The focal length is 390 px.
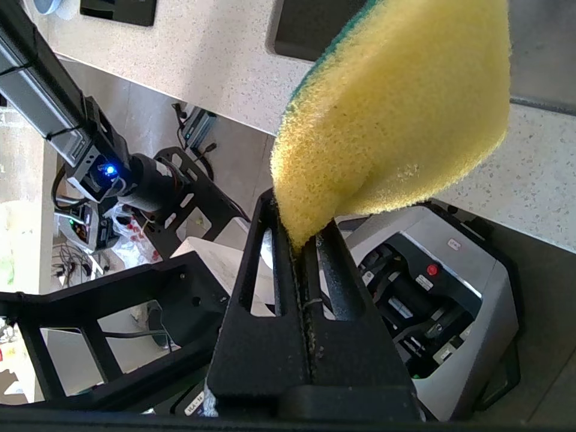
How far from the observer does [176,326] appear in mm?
297

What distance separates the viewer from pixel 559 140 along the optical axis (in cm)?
33.4

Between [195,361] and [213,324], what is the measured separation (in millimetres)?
39

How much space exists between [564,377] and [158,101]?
205.5cm

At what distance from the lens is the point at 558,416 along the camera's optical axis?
1.079 metres

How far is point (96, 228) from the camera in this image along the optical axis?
220.4 centimetres

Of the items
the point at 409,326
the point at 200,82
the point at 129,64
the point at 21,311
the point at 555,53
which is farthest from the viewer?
the point at 409,326

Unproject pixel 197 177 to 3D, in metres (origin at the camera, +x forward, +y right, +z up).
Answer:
(0.652, -0.157, 0.066)

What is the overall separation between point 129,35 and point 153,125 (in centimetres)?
149.7

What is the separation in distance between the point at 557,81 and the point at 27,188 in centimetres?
136.6

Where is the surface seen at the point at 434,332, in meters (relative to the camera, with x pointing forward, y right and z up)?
(1.114, 0.403, -0.324)

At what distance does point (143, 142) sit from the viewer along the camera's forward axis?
86.70 inches

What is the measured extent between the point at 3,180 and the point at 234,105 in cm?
126.4

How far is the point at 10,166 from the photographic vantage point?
4.226 ft

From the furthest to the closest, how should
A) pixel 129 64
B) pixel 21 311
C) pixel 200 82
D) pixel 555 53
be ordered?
pixel 129 64 > pixel 200 82 > pixel 555 53 > pixel 21 311

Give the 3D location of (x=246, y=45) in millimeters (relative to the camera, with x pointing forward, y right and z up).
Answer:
(530, -58, 235)

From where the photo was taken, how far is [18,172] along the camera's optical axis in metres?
1.238

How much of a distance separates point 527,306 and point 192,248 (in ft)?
3.556

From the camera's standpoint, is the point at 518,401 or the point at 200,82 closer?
the point at 200,82

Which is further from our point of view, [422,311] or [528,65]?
[422,311]

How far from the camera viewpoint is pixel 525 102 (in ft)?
1.172

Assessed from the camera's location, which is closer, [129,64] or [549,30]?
[549,30]

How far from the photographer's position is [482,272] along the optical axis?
951 mm
